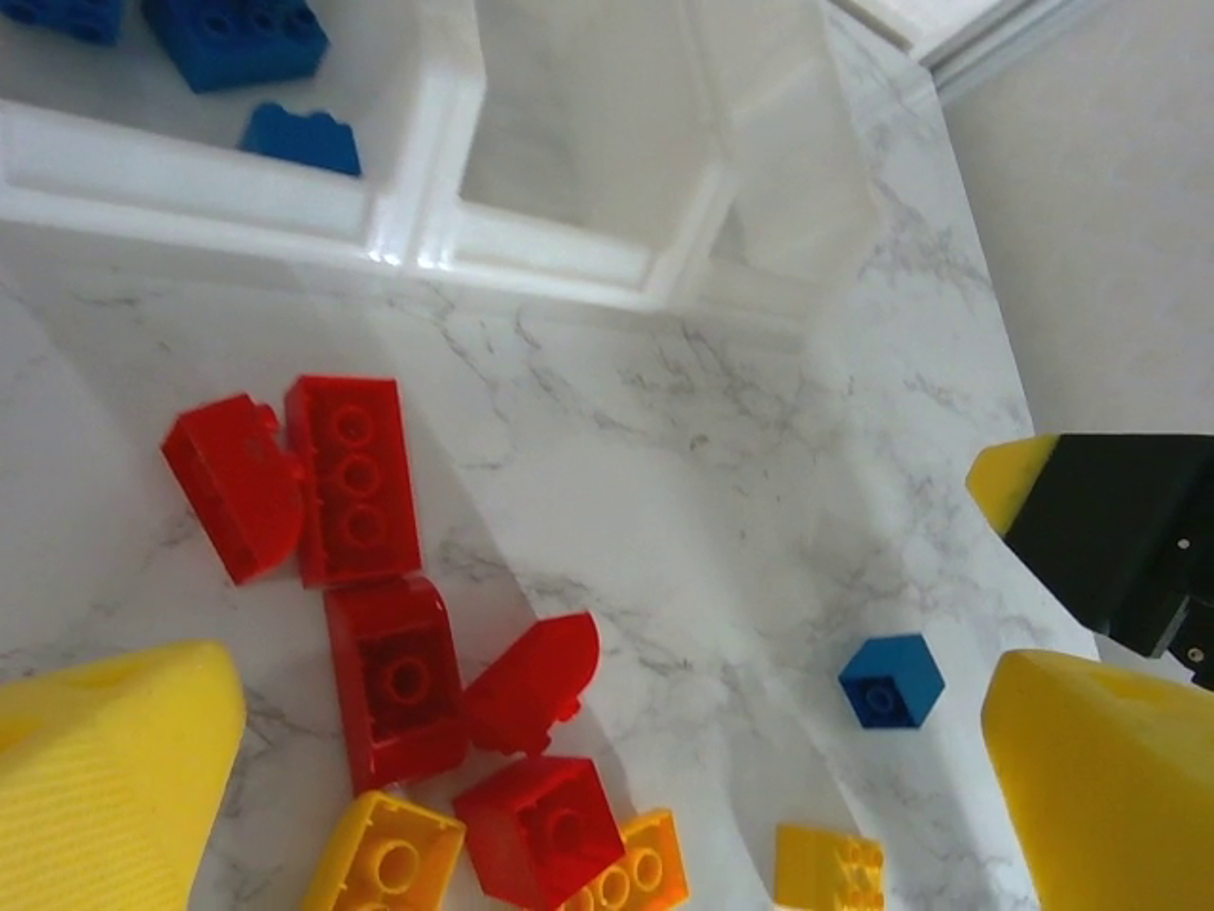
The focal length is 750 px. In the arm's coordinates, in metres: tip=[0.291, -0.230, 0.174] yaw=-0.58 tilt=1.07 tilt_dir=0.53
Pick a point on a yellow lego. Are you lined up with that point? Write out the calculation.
Yellow lego: pixel (827, 872)
Spot straight below the gripper: (260, 714)
Offset right in the picture ≈ 0.234 m
Offset up in the picture ≈ -0.055 m
Picture right, in the arm's axes = (cos(yaw), sin(yaw)) = (cos(-0.58), sin(-0.58)) = (0.836, -0.548)
Picture up, in the arm's axes = (-sin(yaw), cos(yaw)) = (0.548, 0.836)
Move = offset right * picture right + offset up * picture up = 0.234 * (0.836, -0.548) + (-0.055) * (0.548, 0.836) = (0.165, -0.174) m
Target = tip + move = (0.291, -0.230) + (0.165, -0.174) = (0.456, -0.404) m
Length of the move = sqrt(0.165^2 + (-0.174)^2) = 0.240 m
Lined up (within 0.02 m)? 0.240 >= 0.02, so no
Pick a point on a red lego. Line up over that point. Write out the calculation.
Red lego: pixel (541, 826)
Spot straight below the gripper: (260, 714)
Offset right in the picture ≈ 0.073 m
Offset up in the picture ≈ -0.029 m
Picture right, in the arm's axes = (cos(yaw), sin(yaw)) = (cos(-0.58), sin(-0.58)) = (0.836, -0.548)
Picture up, in the arm's axes = (-sin(yaw), cos(yaw)) = (0.548, 0.836)
Move = offset right * picture right + offset up * picture up = 0.073 * (0.836, -0.548) + (-0.029) * (0.548, 0.836) = (0.045, -0.064) m
Target = tip + move = (0.291, -0.230) + (0.045, -0.064) = (0.336, -0.294) m
Length of the move = sqrt(0.045^2 + (-0.064)^2) = 0.078 m
Lined up already (within 0.02 m)? 0.078 >= 0.02, so no
